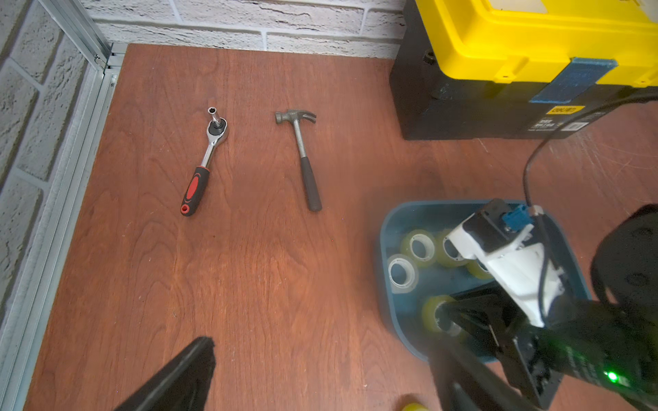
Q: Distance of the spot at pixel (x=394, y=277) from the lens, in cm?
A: ~30.6 cm.
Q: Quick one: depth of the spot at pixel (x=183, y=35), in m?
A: ~0.432 m.
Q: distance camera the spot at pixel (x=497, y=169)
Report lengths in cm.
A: ~40.6 cm.
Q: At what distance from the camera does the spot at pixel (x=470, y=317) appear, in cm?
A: ~25.1 cm.
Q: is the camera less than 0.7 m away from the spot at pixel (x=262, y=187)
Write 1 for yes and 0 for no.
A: 1
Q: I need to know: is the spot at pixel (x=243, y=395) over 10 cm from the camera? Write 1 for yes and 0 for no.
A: 1
